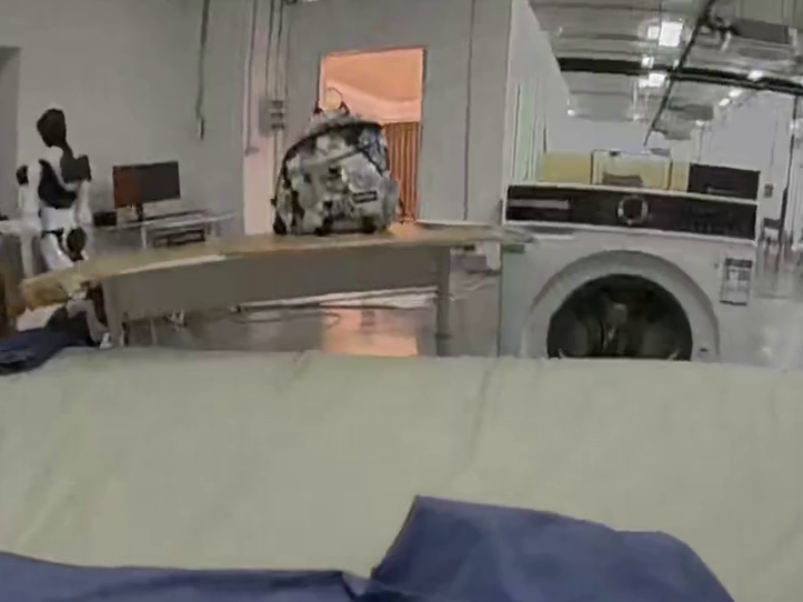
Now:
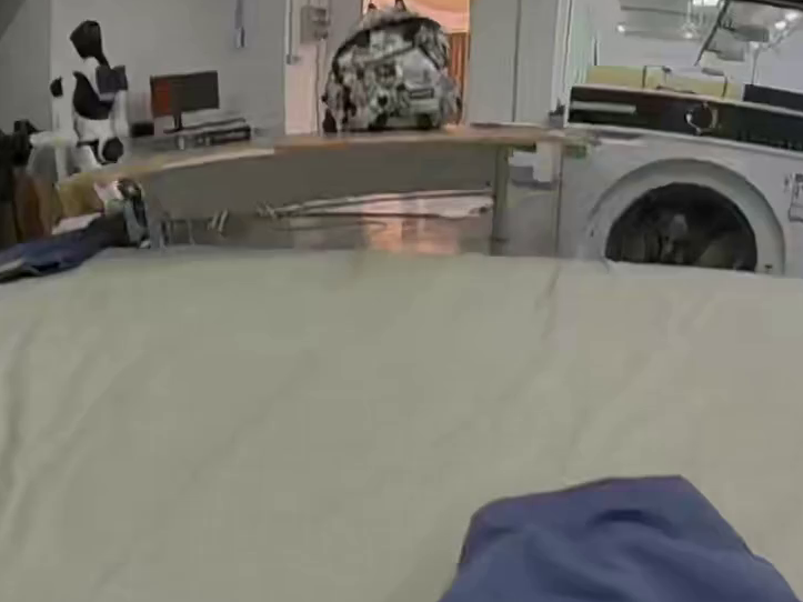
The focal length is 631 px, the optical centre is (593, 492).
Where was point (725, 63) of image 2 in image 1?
[672, 143]
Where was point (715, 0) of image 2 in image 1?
[660, 81]
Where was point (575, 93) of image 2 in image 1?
[512, 191]
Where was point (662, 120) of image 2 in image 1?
[595, 214]
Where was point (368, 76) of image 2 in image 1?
[314, 180]
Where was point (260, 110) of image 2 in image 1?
[219, 201]
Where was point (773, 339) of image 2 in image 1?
[690, 428]
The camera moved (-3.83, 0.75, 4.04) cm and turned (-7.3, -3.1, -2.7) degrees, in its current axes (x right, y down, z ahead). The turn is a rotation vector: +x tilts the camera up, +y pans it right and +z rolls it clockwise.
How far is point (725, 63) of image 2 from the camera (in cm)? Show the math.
Same point in image 1: (672, 143)
Lens distortion: too large to triangulate
Estimated depth ≈ 630.5 cm
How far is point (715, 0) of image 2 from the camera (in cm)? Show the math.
Same point in image 1: (660, 81)
Lens distortion: too large to triangulate
Estimated depth ≈ 591.6 cm
